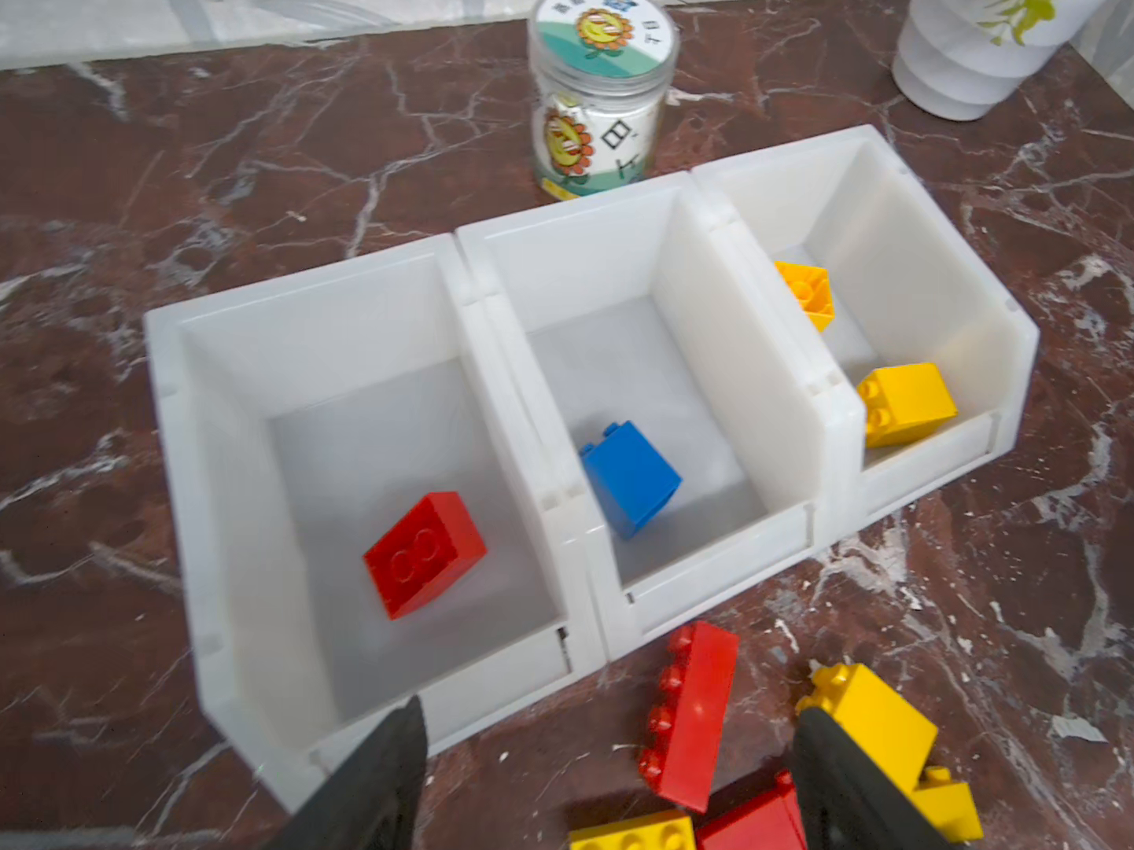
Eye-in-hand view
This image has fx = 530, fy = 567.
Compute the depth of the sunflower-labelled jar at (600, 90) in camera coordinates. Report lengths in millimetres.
283
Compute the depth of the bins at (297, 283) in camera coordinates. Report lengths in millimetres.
214
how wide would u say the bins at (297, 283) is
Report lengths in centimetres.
18.4
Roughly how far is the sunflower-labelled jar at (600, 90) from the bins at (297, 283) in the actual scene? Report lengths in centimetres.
18.0
